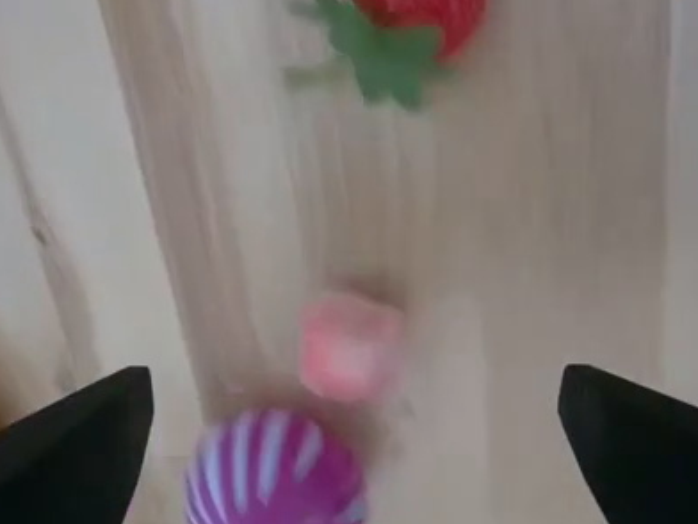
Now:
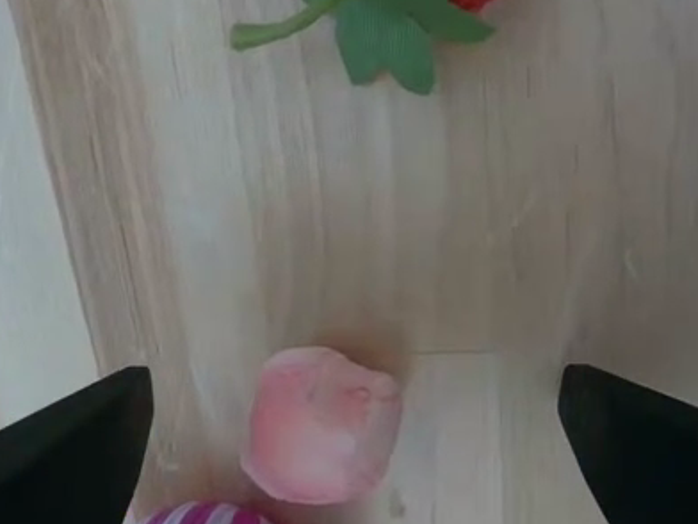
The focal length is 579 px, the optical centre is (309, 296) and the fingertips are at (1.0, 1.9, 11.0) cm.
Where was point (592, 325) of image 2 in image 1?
[540, 262]
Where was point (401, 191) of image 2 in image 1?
[404, 178]
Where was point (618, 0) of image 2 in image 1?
[549, 39]
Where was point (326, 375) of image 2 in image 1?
[354, 310]
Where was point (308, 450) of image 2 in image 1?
[344, 362]
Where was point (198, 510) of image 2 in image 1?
[261, 419]
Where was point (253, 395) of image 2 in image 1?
[298, 332]
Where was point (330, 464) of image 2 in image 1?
[359, 371]
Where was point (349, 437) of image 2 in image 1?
[371, 355]
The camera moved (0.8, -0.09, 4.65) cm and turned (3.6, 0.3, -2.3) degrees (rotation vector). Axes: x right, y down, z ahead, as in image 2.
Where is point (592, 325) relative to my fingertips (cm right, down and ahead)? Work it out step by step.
In image 1: (540, 262)
Lens distortion: small
Without the rotation = (540, 262) rotated by (-3.6, -0.3, 2.3) degrees = (537, 308)
Shift in x = 537 - 592 = -55 px
Pixels from centre = 537 - 309 = 228 px
Depth = (focal length * move right - pixels from centre * move ahead) / shift = (579 * 0.8 - 228 * 4.65) / (-55) = (463.2 - 1060.2) / (-55) = -597 / (-55) = 10.9 cm
Right of the camera = (x - centre x) * depth / focal length = (592 - 309) * 10.9 / 579 = 5.3 cm
Down from the camera = (y - centre y) * depth / focal length = (325 - 296) * 10.9 / 579 = 0.5 cm
Offset = (right, down, depth) - fingertips = (5.3, 0.5, 10.9) - (1.0, 1.9, 11.0) = (4.3, -1.4, -0.1) cm
Would closing now pinch that exact spot? maybe
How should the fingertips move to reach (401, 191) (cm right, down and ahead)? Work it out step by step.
In image 1: (404, 178)
Lens distortion: small
Without the rotation = (404, 178) rotated by (-3.6, -0.3, 2.3) degrees = (404, 219)
Shift in y = 219 - 191 = 28 px
Pixels from centre = 219 - 296 = -77 px
Depth = (focal length * move down - pixels from centre * move ahead) / shift = (579 * (-0.09) - (-77) * 4.65) / 28 = (-52.11 - (-358.05)) / 28 = 305.94 / 28 = 10.9 cm
Right of the camera = (x - centre x) * depth / focal length = (401 - 309) * 10.9 / 579 = 1.7 cm
Down from the camera = (y - centre y) * depth / focal length = (191 - 296) * 10.9 / 579 = -2.0 cm
Offset = (right, down, depth) - fingertips = (1.7, -2.0, 10.9) - (1.0, 1.9, 11.0) = (0.7, -3.9, -0.1) cm
Would closing now pinch that exact spot? no
